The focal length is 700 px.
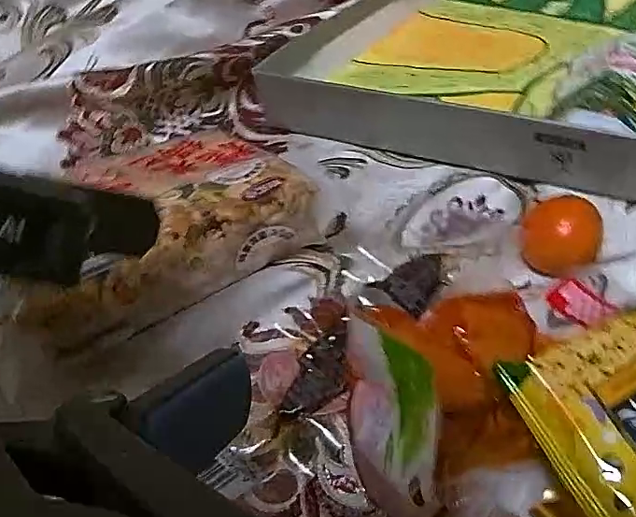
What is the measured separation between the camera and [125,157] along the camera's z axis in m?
0.34

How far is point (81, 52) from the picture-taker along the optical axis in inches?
15.74

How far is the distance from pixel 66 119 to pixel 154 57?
0.296 feet

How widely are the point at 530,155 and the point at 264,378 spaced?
0.16 metres

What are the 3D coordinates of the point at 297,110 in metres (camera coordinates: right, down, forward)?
(-0.012, -0.080, 0.380)

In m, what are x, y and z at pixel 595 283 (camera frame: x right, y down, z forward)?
(0.096, 0.010, 0.232)

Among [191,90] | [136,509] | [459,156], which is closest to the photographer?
[136,509]

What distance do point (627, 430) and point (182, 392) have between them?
114 millimetres

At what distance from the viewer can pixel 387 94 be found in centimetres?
33.5

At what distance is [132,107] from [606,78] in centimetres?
25.5

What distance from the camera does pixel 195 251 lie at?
250 mm

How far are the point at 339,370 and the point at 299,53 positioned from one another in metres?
0.25

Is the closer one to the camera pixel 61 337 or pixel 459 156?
pixel 61 337

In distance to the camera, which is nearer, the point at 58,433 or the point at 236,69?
the point at 58,433

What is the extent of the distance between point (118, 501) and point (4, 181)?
0.317 feet

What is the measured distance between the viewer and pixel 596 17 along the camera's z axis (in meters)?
0.44

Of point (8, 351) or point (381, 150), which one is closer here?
point (8, 351)

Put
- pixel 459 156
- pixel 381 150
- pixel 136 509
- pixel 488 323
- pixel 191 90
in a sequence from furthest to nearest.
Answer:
pixel 191 90 > pixel 381 150 > pixel 459 156 > pixel 488 323 > pixel 136 509

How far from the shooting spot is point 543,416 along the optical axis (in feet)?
0.56

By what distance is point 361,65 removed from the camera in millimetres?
445

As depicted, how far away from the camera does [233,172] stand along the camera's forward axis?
0.896 ft

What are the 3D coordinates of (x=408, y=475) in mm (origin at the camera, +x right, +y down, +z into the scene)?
(20, 53, 164)

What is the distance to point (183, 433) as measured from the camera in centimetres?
11.2
